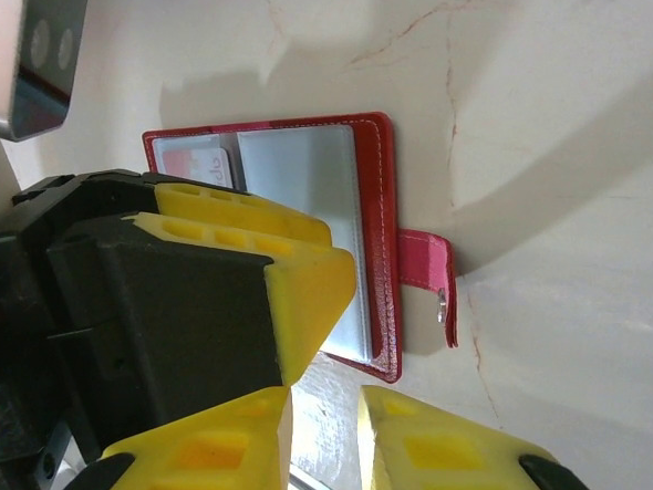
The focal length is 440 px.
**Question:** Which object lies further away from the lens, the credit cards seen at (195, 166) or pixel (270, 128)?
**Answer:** the credit cards seen at (195, 166)

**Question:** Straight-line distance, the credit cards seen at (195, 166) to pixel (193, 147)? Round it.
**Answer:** 0.01 m

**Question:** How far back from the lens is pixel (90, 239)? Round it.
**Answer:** 0.09 m

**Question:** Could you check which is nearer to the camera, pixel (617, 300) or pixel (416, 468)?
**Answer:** pixel (416, 468)

